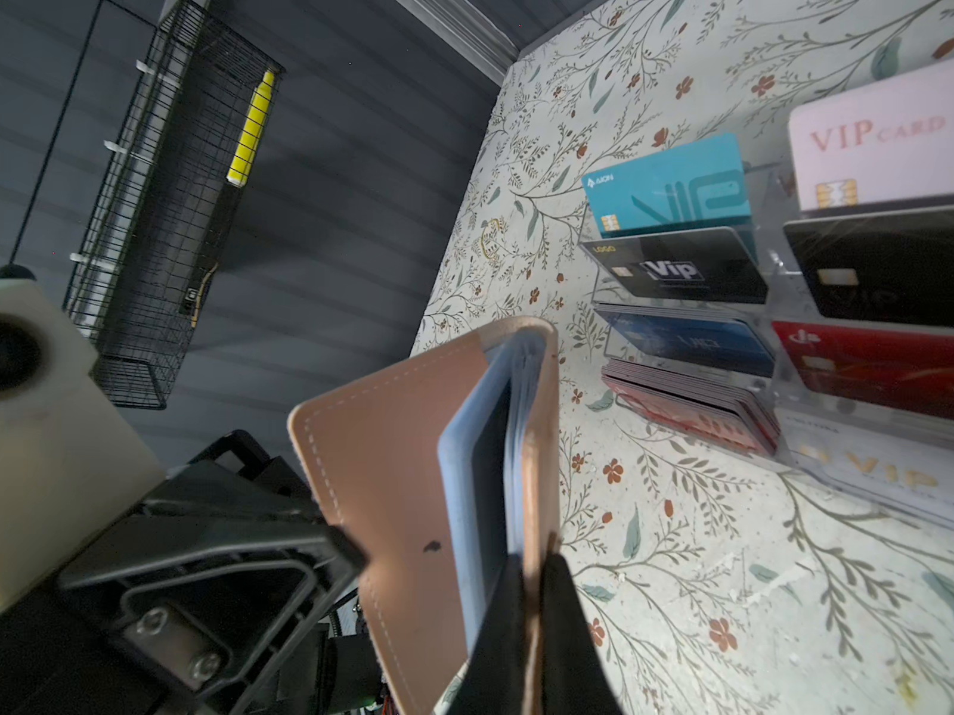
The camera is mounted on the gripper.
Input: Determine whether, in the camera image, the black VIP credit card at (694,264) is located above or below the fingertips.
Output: Above
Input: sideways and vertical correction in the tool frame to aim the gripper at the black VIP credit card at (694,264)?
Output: Right: 7.5 cm; up: 3.7 cm
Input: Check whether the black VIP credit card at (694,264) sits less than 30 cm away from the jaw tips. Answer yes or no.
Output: Yes
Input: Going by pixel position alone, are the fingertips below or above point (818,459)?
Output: Below
